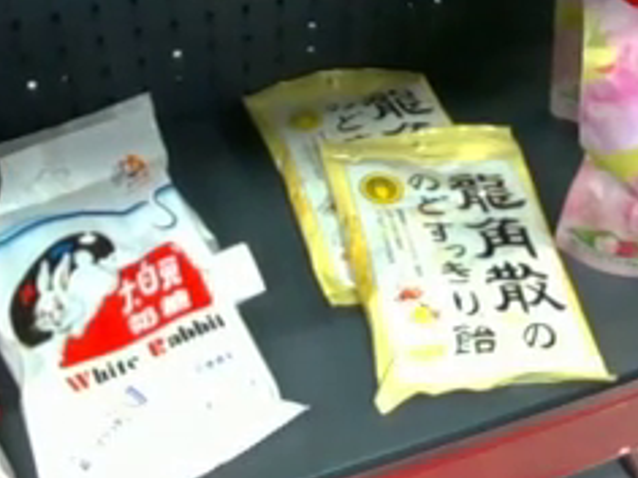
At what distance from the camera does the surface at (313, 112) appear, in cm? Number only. 60.8
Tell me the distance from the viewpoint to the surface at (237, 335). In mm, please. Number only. 479
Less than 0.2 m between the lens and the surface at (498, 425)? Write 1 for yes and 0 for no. 0
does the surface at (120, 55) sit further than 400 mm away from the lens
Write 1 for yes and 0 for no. 1
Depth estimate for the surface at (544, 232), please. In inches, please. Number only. 21.6
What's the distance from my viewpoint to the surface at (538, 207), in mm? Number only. 562
